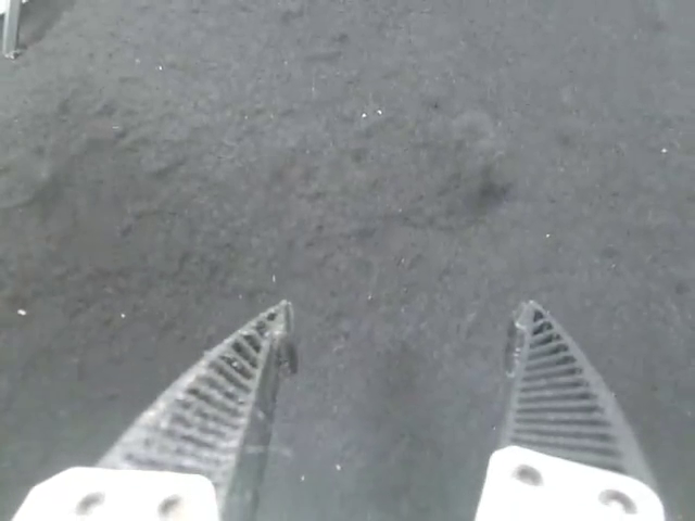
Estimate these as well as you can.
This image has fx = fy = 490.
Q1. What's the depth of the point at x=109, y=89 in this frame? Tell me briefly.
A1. Looks like 198 mm.

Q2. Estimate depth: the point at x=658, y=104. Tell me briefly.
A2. Around 216 mm.

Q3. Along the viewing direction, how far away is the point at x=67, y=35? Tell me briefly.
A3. About 204 mm.

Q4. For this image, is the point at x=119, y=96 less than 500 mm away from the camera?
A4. Yes.

